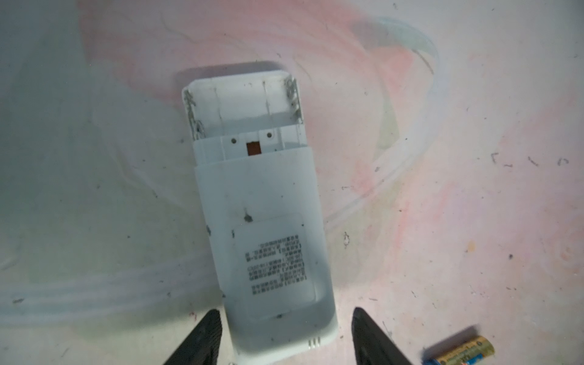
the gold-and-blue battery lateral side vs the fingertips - Right
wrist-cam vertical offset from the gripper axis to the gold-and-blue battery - 5 cm down
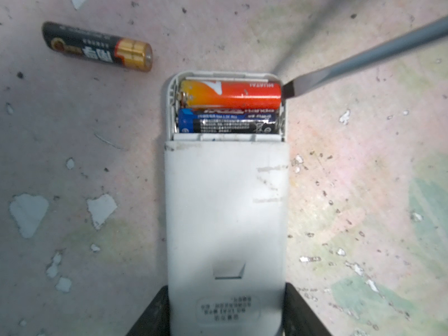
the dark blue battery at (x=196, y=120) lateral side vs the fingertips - Left
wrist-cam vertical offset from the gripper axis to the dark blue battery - 7 cm up
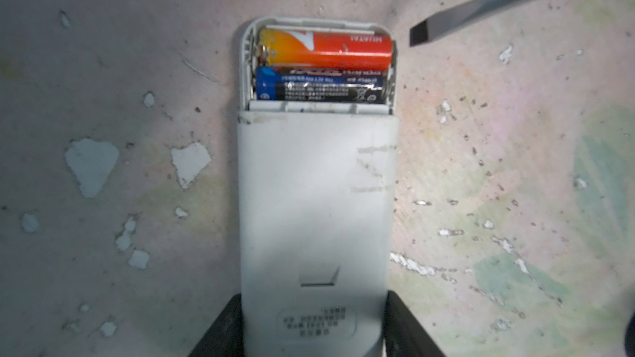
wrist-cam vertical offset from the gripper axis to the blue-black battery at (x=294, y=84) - 7 cm up
